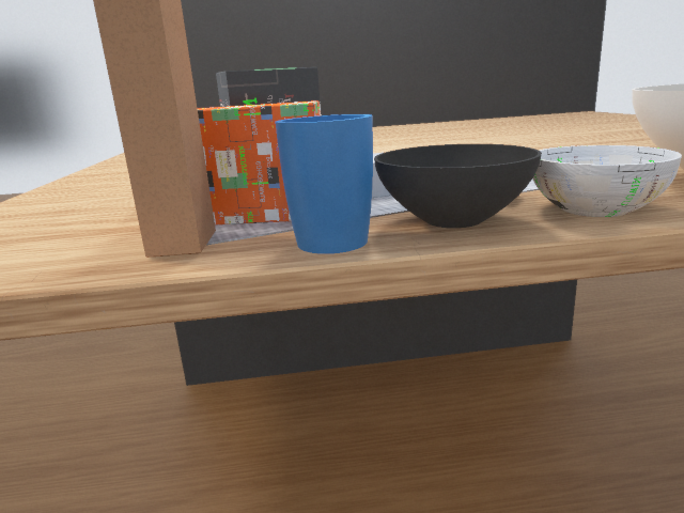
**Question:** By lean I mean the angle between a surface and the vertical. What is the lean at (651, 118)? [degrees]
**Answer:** 24°

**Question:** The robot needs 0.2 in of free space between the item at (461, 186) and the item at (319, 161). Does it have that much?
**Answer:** Yes

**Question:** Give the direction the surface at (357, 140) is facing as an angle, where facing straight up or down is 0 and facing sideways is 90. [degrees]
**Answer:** 89°

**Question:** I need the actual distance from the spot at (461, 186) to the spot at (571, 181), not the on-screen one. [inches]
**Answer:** 3.7 in

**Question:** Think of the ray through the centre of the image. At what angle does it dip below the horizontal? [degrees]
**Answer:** 19°

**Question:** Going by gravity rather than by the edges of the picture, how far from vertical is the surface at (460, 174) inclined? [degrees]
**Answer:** 8°

